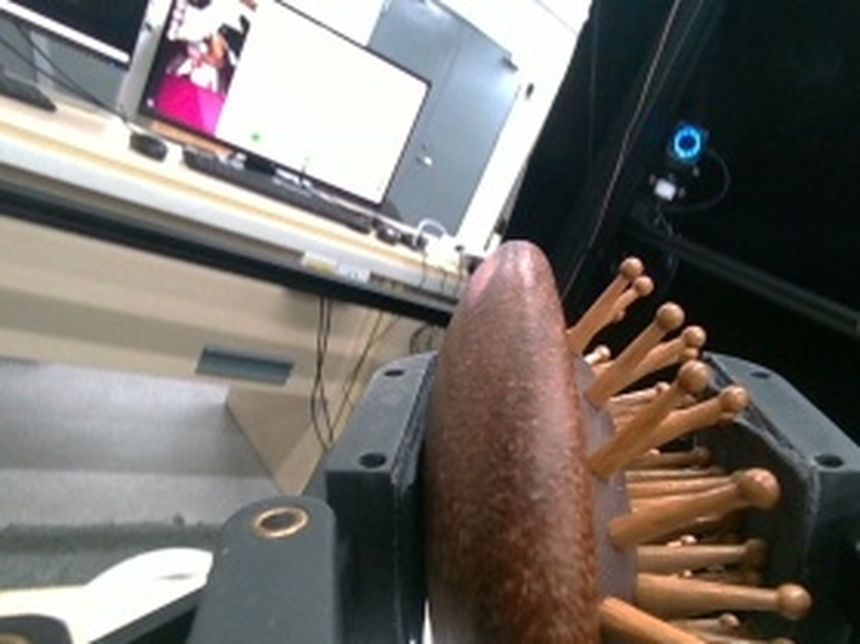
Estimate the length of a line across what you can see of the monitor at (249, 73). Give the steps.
Real span ≈ 60.7 cm
Endpoints: (160, 37), (409, 138)
Span in pixels = sqrt((409 - 160)^2 + (138 - 37)^2) = 269 px
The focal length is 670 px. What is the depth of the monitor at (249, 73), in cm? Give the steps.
Depth = focal length * real span / span in pixels = 670 * 60.7 / 269 = 151.2 cm
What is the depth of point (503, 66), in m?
4.77
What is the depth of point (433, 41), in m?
4.40
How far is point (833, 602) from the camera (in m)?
0.08
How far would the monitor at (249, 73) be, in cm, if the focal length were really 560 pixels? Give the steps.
Depth = focal length * real span / span in pixels = 560 * 60.7 / 269 = 126.4 cm
